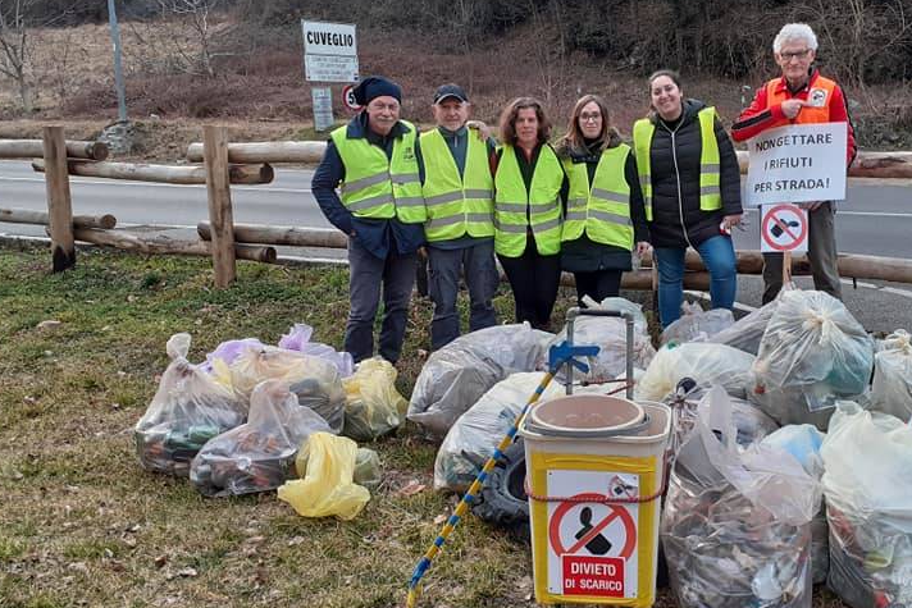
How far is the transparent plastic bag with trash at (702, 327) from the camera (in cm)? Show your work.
Edges: (663, 330), (734, 319)
Actual span ~ 38.4 cm
Apparent span = sqrt((734 - 663)**2 + (330 - 319)**2) = 72 px
Focal length ~ 1000 px
Distance = focal length * actual span / apparent span = 1000 * 38.4 / 72 = 533.3 cm
